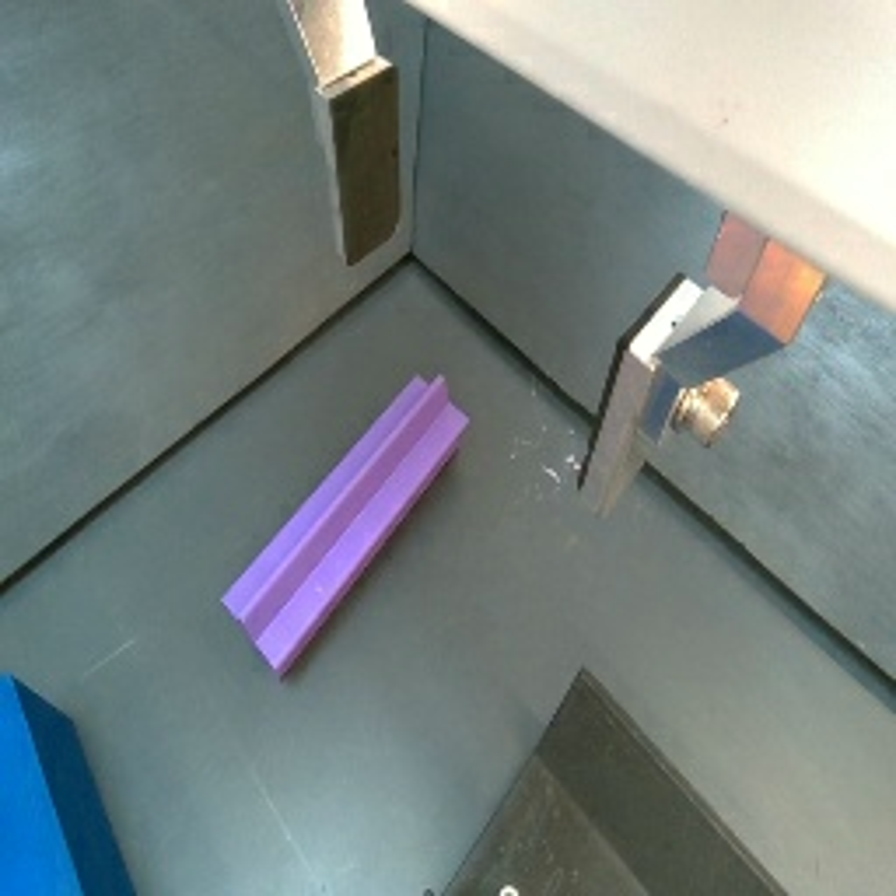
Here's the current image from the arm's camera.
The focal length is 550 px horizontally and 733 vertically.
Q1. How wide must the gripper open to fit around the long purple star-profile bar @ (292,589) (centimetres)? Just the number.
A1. 4.3

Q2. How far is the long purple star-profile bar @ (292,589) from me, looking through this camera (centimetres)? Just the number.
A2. 27.3

